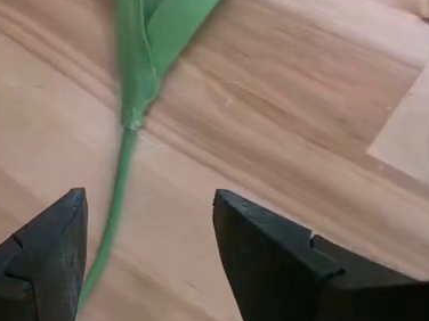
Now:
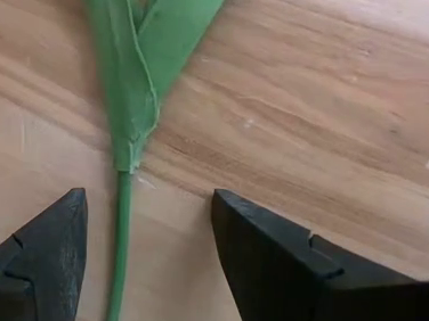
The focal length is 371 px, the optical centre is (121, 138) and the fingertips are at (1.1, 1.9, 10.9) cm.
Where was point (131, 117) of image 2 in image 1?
[136, 88]
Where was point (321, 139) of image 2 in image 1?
[284, 120]
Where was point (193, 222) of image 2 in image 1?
[181, 174]
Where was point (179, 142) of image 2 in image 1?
[174, 112]
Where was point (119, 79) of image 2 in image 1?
[130, 58]
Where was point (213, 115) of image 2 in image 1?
[202, 93]
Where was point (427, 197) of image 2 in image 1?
[363, 176]
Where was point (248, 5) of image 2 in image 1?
[238, 9]
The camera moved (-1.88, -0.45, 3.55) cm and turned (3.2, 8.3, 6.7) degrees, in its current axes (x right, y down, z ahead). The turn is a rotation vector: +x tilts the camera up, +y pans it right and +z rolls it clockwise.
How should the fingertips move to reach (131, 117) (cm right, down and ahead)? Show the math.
Match in image 1: (136, 88)
Lens distortion: small
Corrected for the turn = (136, 88) rotated by (-3.2, -8.3, -6.7) degrees = (78, 110)
Shift in x = 78 - 131 = -53 px
Pixels from centre = 78 - 121 = -43 px
Depth = (focal length * move right - pixels from centre * move ahead) / shift = (371 * (-1.88) - (-43) * 3.55) / (-53) = (-697.48 - (-152.65)) / (-53) = -544.83 / (-53) = 10.3 cm
Right of the camera = (x - centre x) * depth / focal length = (131 - 121) * 10.3 / 371 = 0.3 cm
Down from the camera = (y - centre y) * depth / focal length = (117 - 138) * 10.3 / 371 = -0.6 cm
From the fingertips = (right, down, depth) - fingertips = (0.3, -0.6, 10.3) - (1.1, 1.9, 10.9) = (-0.8, -2.5, -0.6) cm
Between the fingers? no
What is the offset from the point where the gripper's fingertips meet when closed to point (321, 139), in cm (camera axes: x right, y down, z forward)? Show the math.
Match in image 1: (284, 120)
Lens distortion: small
Corrected for the turn = (284, 120) rotated by (-3.2, -8.3, -6.7) degrees = (221, 126)
Shift in x = 221 - 321 = -100 px
Pixels from centre = 221 - 121 = 100 px
Depth = (focal length * move right - pixels from centre * move ahead) / shift = (371 * (-1.88) - 100 * 3.55) / (-100) = (-697.48 - 355) / (-100) = -1052.48 / (-100) = 10.5 cm
Right of the camera = (x - centre x) * depth / focal length = (321 - 121) * 10.5 / 371 = 5.7 cm
Down from the camera = (y - centre y) * depth / focal length = (139 - 138) * 10.5 / 371 = 0.0 cm
From the fingertips = (right, down, depth) - fingertips = (5.7, 0.0, 10.5) - (1.1, 1.9, 10.9) = (4.6, -1.9, -0.4) cm
Between the fingers? no
